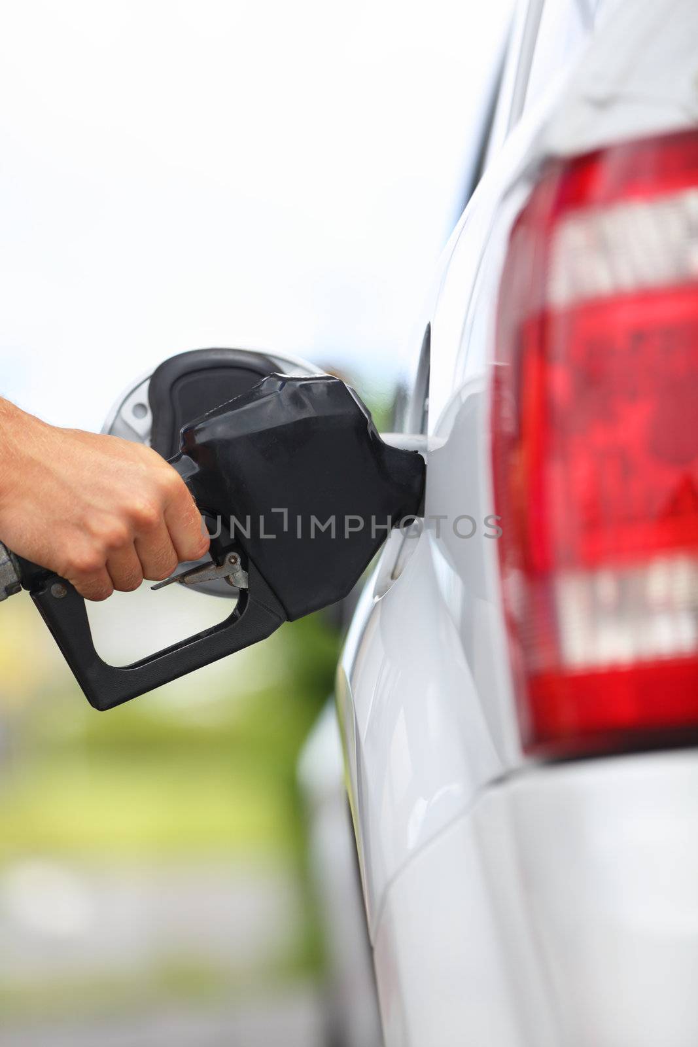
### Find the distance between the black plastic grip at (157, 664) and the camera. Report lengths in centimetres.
Roughly 99.6 centimetres from the viewpoint.

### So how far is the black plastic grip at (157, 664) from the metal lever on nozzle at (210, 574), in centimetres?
About 7.3 centimetres.

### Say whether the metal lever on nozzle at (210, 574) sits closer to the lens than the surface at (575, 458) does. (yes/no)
no

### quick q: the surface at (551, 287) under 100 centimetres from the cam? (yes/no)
yes

